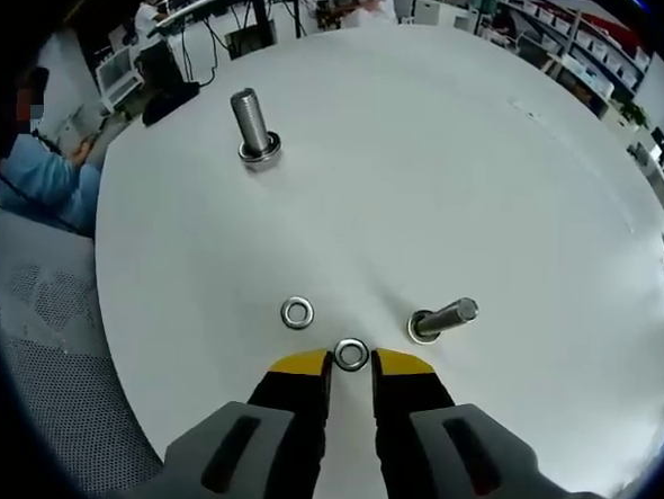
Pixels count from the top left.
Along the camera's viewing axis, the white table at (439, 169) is 6.9 inches out.
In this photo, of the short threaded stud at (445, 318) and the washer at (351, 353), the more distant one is the washer.
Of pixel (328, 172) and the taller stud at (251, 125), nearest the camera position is the taller stud at (251, 125).
